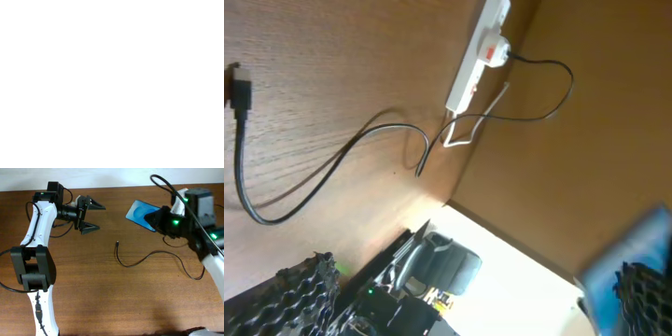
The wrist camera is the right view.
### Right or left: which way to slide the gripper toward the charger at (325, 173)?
Looks like left.

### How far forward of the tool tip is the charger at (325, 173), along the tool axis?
212mm in the pointing direction.

